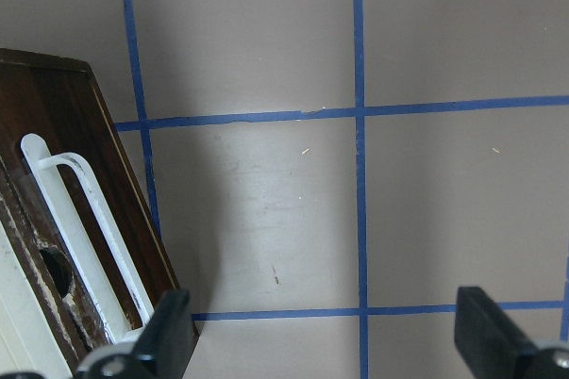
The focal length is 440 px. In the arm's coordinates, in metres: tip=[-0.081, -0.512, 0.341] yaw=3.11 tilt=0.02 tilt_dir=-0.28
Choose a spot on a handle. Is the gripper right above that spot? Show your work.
Handle: at (42, 162)
Where the gripper would land: (315, 164)
Error right in the image: about -0.204 m
Error up in the image: about 0.027 m
Image right, in the arm's axes = (cos(yaw), sin(yaw)) = (cos(3.11), sin(3.11)) = (-1.000, 0.032)
Image up, in the arm's axes = (-sin(yaw), cos(yaw)) = (-0.032, -1.000)
Move = error right * image right + error up * image up = -0.204 * (-1.000, 0.032) + 0.027 * (-0.032, -1.000) = (0.203, -0.034) m
Goal = tip + move = (-0.081, -0.512) + (0.203, -0.034) = (0.122, -0.546) m
Length of the move = sqrt(0.203^2 + (-0.034)^2) = 0.206 m
Lined up (within 0.02 m)? 0.206 >= 0.02, so no
